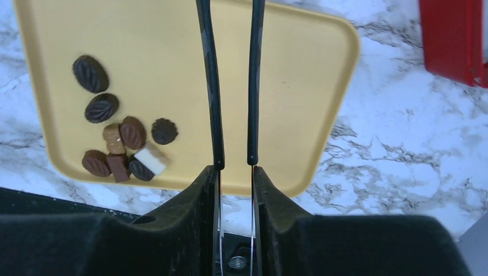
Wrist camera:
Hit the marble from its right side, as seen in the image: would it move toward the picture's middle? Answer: yes
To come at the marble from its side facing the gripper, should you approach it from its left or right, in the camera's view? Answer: left
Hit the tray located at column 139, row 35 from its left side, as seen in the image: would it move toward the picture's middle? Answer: yes
